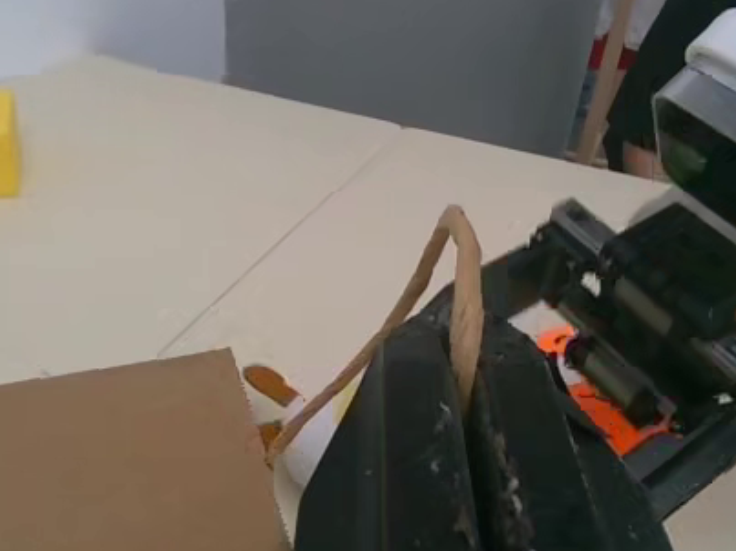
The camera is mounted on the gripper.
Where in the image do you see a brown stub, and how far from the camera (in centimeters)?
=> (x=271, y=384), 35.2 cm
Point (x=251, y=238) and point (x=501, y=395): which is further from the camera?
=> point (x=251, y=238)
